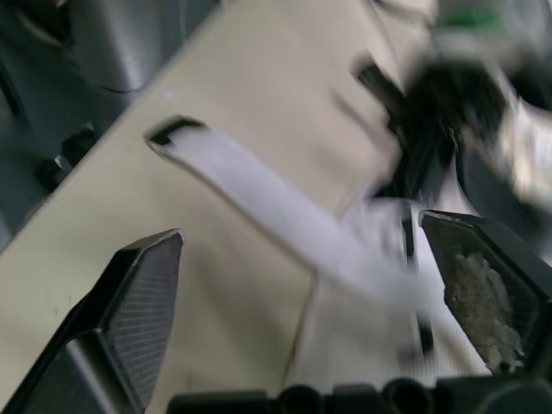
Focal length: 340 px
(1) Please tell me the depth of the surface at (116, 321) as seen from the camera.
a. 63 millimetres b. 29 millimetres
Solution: a. 63 millimetres
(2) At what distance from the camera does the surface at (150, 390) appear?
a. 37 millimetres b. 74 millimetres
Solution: b. 74 millimetres
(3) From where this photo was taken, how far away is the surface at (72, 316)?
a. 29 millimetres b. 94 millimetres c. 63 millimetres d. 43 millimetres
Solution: c. 63 millimetres
